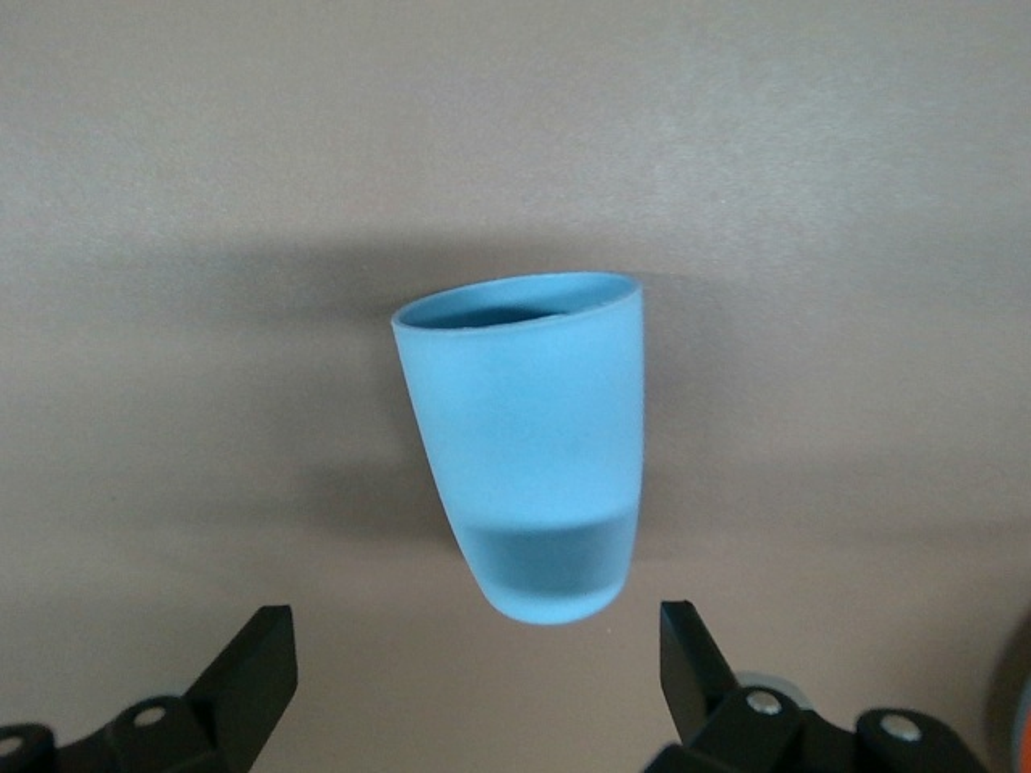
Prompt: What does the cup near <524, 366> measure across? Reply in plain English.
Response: About 6.6 cm.

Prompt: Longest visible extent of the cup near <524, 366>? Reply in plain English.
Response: It's 11.4 cm long.

